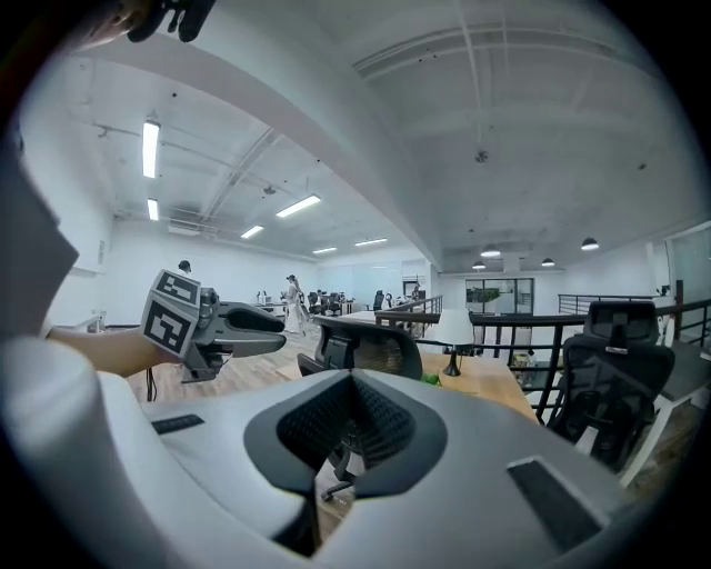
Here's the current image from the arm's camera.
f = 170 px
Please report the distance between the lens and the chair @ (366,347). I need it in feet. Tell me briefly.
1.3 ft from the camera.
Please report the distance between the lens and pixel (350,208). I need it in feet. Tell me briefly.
13.7 ft from the camera.
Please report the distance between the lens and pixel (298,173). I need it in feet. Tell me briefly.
9.2 ft from the camera.
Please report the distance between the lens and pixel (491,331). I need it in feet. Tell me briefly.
15.9 ft from the camera.
